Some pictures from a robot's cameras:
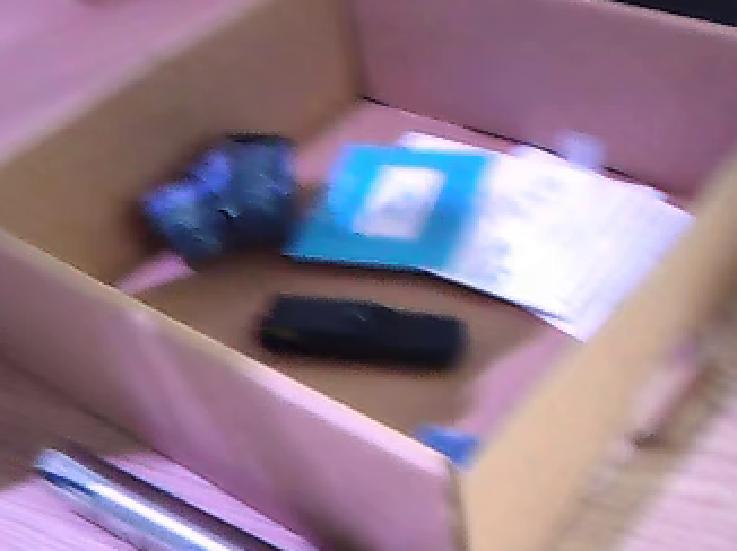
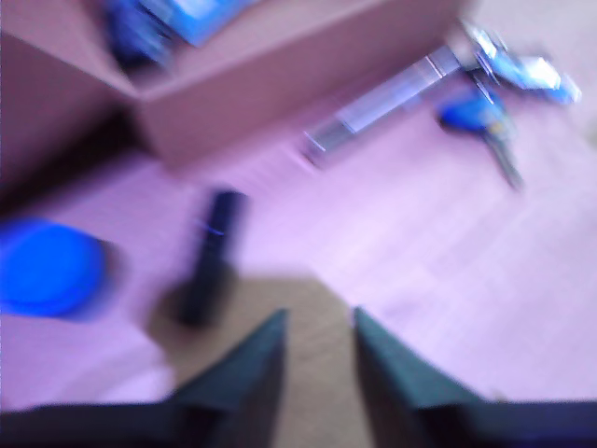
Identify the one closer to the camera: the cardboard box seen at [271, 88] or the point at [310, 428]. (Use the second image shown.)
point at [310, 428]

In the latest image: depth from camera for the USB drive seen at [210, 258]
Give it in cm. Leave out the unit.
19.5

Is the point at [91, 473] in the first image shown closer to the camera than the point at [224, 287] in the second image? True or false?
false

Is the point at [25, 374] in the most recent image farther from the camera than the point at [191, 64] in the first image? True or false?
false

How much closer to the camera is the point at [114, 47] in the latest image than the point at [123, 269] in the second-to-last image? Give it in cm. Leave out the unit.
15.8

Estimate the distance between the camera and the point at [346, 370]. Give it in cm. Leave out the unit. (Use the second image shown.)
18.5

